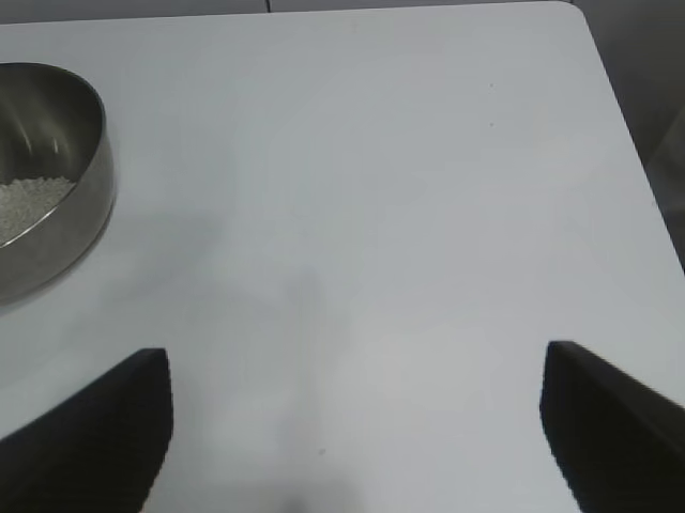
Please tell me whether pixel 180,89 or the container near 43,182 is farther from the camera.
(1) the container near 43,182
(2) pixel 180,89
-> 2
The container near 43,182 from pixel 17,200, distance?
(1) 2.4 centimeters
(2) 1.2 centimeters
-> 1
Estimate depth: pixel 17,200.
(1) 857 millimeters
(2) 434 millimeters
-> 2
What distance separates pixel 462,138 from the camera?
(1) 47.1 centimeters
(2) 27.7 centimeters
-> 1
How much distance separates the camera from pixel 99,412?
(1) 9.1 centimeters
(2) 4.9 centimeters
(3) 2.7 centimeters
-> 1
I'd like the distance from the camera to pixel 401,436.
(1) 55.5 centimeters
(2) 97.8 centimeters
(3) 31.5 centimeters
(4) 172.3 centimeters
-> 3
